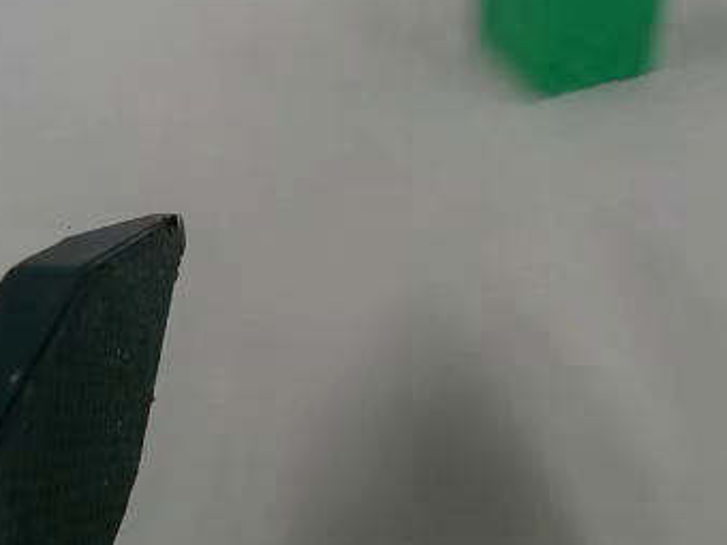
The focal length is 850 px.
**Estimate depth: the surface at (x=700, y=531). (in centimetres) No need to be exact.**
10 centimetres, roughly.

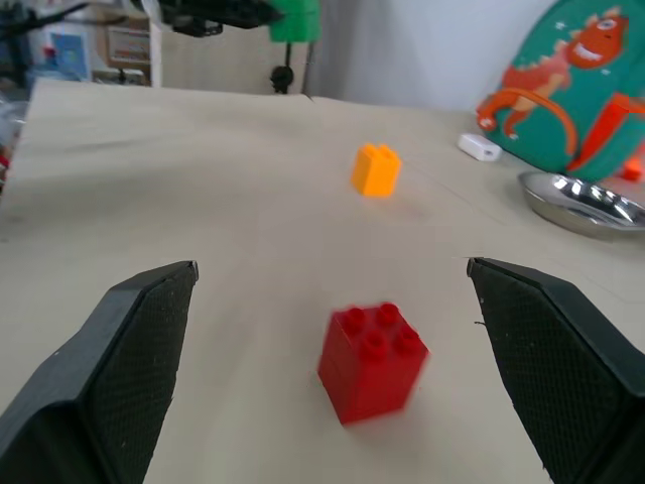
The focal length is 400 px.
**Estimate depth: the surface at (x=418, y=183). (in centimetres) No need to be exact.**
45 centimetres, roughly.

